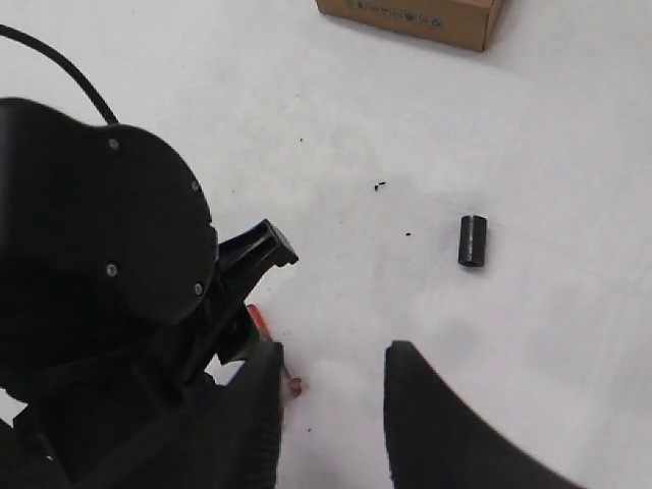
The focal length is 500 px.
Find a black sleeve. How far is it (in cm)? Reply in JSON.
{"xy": [471, 241], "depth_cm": 33.6}
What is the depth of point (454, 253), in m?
0.353
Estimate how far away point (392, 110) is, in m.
0.391
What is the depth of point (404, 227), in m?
0.364
